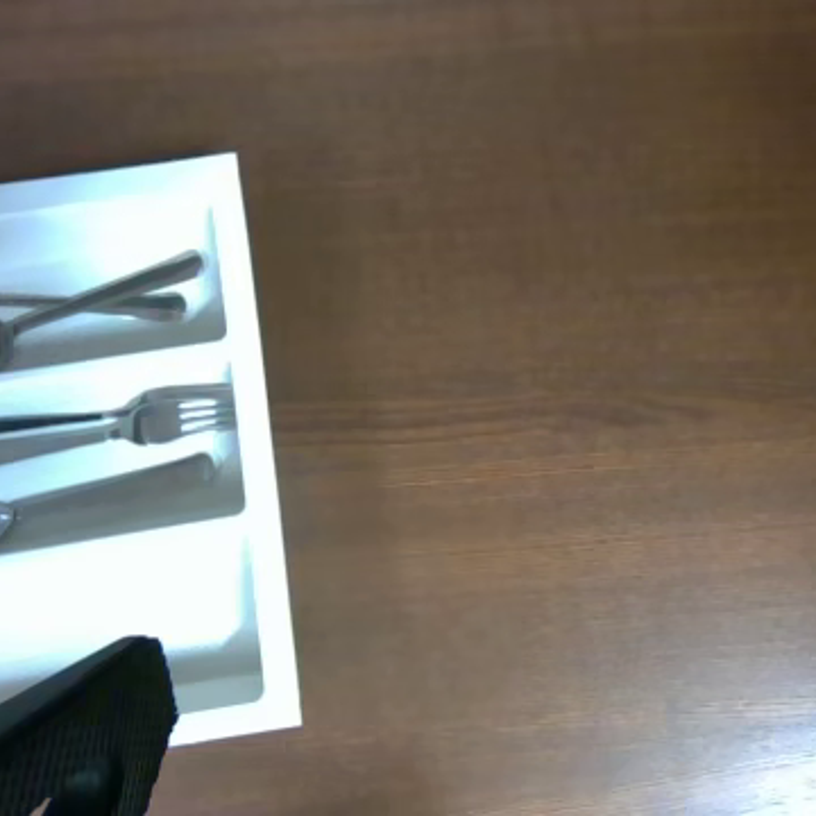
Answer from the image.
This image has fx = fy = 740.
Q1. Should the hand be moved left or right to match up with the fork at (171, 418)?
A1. left

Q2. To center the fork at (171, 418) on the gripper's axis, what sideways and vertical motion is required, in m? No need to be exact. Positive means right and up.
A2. (-0.22, -0.13)

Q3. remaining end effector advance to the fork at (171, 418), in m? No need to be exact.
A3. 0.34

